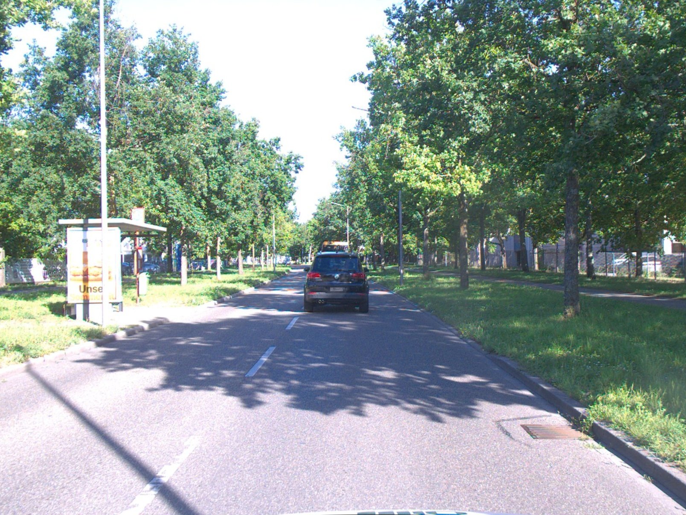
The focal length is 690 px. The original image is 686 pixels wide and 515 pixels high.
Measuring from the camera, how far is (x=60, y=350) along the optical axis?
12083 mm

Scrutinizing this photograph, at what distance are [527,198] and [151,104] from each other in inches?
980

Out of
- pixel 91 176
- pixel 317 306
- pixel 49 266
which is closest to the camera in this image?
pixel 317 306

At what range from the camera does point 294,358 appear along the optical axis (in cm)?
1073

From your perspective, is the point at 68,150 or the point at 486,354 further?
the point at 68,150

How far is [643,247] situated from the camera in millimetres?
37505

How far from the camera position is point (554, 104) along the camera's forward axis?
564 inches

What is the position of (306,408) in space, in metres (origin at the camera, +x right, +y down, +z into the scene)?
(-0.37, 1.49, 7.21)

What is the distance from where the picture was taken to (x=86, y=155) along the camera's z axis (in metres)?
22.2

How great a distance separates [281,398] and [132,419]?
1.61 m

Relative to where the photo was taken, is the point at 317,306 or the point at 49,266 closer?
the point at 317,306

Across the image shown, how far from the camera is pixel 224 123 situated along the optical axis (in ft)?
115

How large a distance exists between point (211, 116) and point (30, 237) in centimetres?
1338

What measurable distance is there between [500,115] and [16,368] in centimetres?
1083

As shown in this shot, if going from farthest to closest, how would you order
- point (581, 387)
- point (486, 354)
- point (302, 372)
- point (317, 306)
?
point (317, 306)
point (486, 354)
point (302, 372)
point (581, 387)

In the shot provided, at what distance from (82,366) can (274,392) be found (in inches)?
177

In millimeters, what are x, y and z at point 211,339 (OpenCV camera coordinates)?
(-2608, 1555, 13907)

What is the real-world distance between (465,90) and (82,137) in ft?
40.3

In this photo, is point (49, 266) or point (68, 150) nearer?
point (68, 150)

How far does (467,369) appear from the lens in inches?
380

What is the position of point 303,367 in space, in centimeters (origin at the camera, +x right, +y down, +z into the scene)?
(-55, 148, 982)

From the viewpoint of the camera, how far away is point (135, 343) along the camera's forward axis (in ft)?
46.1

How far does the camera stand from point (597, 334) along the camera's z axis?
11.8 m
